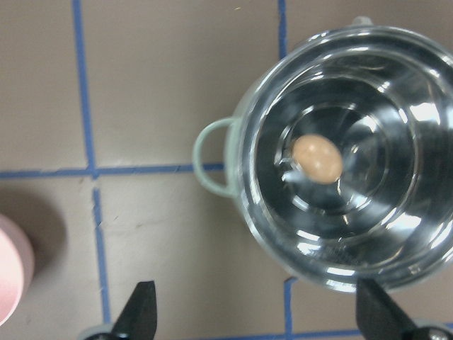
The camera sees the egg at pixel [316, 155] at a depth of 340 millimetres.
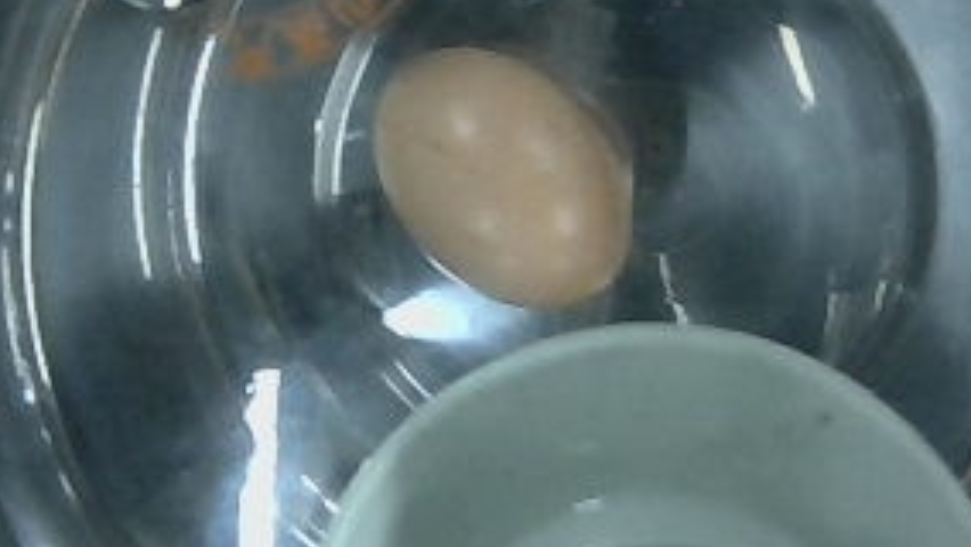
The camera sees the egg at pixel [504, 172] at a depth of 308 millimetres.
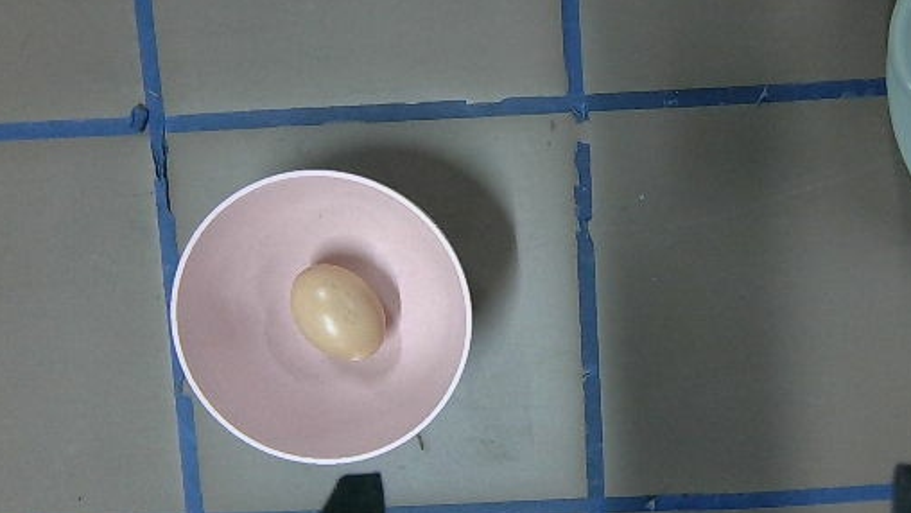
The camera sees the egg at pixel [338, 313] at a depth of 446 millimetres.
